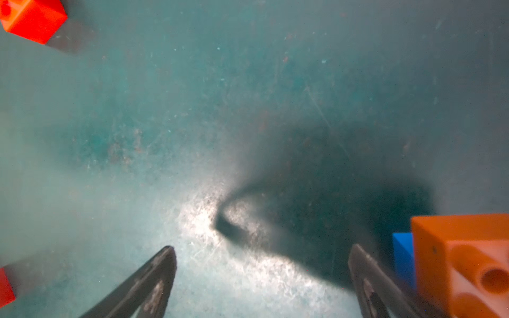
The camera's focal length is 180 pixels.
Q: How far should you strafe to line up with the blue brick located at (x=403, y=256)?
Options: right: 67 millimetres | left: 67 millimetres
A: right: 67 millimetres
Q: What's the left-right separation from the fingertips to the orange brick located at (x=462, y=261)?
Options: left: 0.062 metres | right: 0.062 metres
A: right: 0.062 metres
